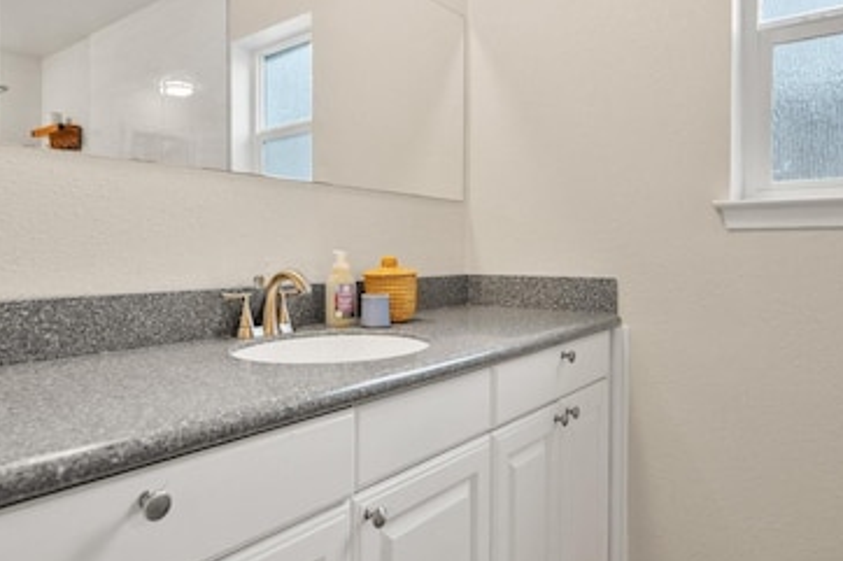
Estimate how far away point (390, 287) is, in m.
1.631
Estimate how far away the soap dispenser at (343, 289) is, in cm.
155.6
